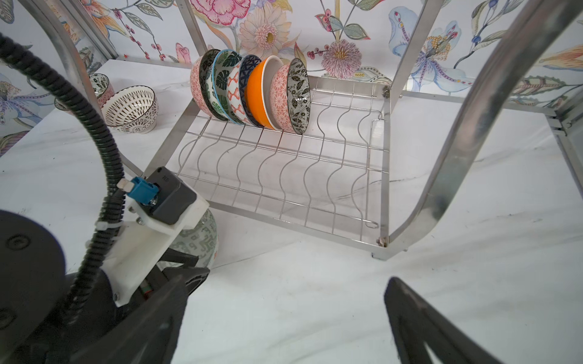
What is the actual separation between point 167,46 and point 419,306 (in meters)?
0.76

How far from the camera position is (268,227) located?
0.33 m

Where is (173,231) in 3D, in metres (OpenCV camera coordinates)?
(-0.090, 0.045, 0.166)

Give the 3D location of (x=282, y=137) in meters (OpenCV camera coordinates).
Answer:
(-0.002, -0.066, 0.419)

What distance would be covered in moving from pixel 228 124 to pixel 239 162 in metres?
0.11

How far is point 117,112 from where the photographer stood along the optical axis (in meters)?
0.45

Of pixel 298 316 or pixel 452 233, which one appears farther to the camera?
pixel 452 233

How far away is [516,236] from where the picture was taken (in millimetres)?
297

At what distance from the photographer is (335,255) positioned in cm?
30.3

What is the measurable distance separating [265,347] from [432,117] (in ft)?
1.59

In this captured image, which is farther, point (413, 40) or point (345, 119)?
point (345, 119)

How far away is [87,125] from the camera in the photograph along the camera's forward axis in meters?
0.12

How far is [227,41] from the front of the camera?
532 millimetres

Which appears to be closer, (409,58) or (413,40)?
(413,40)

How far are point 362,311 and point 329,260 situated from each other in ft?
0.23

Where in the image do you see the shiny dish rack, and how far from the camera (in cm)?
[284, 176], 37.5 cm

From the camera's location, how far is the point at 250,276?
299mm

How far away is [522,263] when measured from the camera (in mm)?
279
